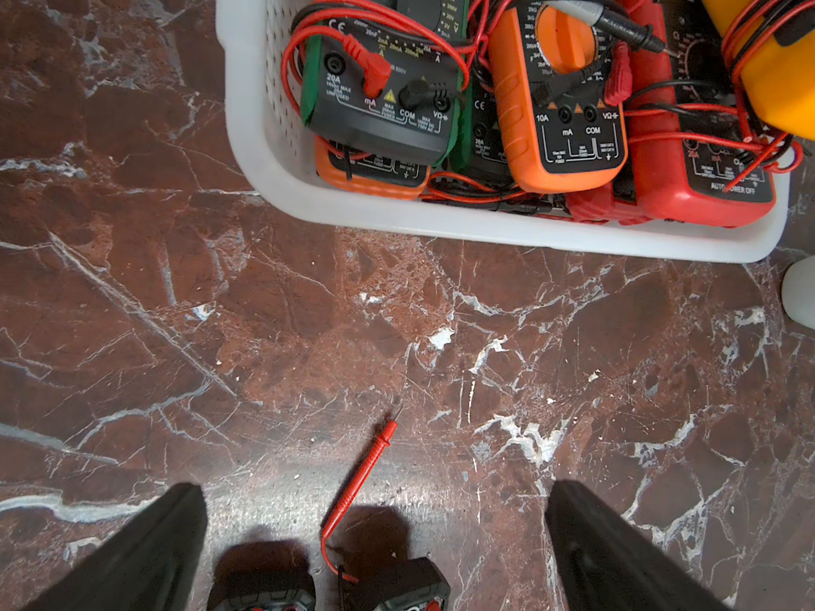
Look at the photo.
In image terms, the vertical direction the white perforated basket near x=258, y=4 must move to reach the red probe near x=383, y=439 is down.
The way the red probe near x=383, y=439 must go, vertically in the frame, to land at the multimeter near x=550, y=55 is up.
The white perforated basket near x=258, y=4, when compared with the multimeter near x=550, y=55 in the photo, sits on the left.
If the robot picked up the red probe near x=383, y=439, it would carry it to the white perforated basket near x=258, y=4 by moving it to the left in the frame.
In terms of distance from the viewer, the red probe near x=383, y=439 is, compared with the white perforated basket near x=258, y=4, farther.
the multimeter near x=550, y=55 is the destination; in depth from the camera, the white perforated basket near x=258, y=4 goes farther
